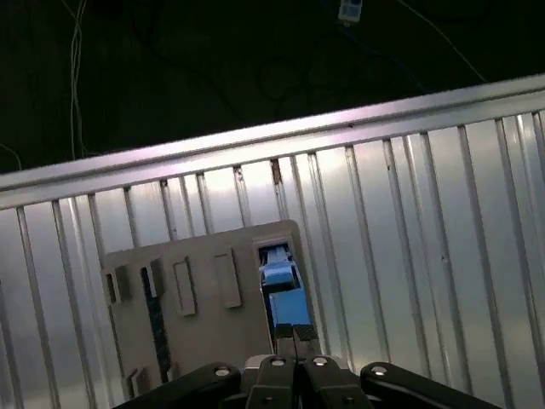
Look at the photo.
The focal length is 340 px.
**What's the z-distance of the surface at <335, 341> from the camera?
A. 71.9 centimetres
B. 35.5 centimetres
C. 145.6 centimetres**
B

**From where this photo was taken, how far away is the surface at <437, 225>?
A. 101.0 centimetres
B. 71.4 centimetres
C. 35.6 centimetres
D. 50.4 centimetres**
C

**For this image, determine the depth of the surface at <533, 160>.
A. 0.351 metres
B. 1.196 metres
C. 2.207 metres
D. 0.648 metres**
A

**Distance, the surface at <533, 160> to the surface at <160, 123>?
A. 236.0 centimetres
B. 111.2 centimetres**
B

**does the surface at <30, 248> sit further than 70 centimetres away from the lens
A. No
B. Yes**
A

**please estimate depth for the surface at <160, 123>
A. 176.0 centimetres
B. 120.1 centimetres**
B

